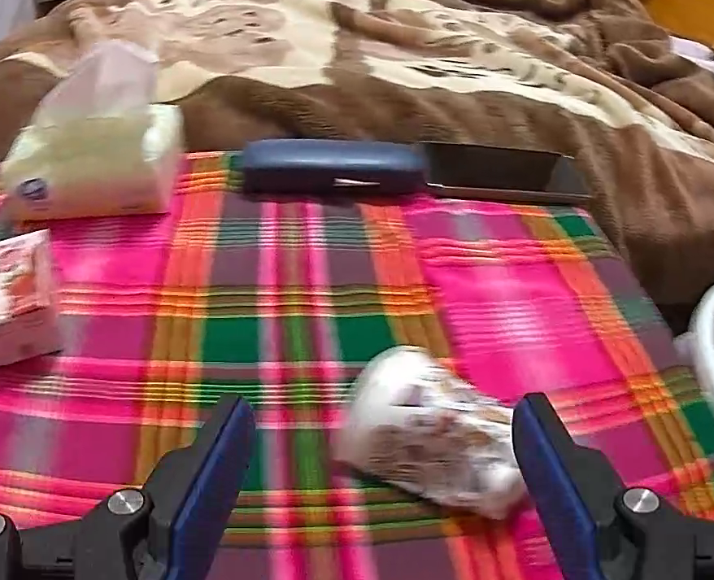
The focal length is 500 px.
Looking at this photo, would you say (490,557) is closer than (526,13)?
Yes

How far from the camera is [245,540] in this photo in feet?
0.63

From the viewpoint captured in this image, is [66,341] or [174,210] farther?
[174,210]

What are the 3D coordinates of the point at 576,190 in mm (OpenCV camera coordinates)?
(199, -90, 418)

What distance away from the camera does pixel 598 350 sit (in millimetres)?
287

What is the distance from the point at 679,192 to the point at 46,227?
0.82 metres

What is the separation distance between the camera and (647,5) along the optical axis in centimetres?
146.1

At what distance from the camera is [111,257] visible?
315mm

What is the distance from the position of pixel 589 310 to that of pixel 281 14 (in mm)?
1023

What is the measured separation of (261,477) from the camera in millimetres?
215

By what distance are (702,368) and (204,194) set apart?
38.8 cm

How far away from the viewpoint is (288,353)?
0.888 ft

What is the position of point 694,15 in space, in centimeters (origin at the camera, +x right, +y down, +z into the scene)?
(115.1, -94.1, 123.7)

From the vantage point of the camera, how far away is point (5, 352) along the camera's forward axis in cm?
23.2

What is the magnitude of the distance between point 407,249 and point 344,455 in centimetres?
16.6

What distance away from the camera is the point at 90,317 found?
0.901 feet

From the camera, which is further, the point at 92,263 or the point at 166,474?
the point at 92,263

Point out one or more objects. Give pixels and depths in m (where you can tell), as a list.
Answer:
- tissue pack (97, 158): 0.320 m
- pink plaid cloth (272, 320): 0.288 m
- brown blanket (434, 60)
- blue case (333, 167): 0.374 m
- printed paper cup (434, 442): 0.203 m
- small pink box (15, 296): 0.234 m
